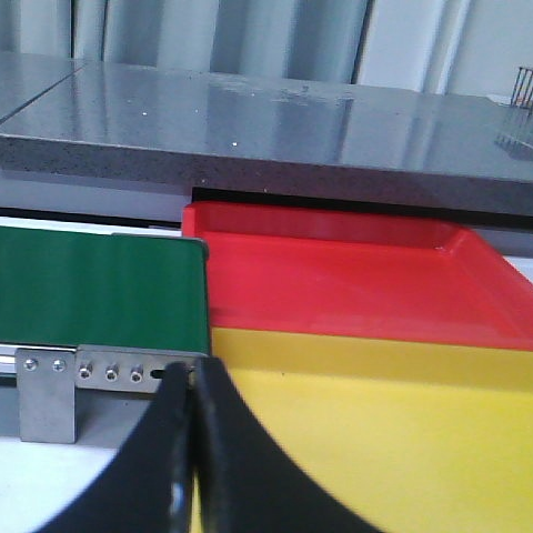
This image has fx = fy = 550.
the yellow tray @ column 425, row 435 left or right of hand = right
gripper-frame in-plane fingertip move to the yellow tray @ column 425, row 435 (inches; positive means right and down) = [5.9, 6.6]
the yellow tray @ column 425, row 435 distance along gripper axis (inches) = 7.9
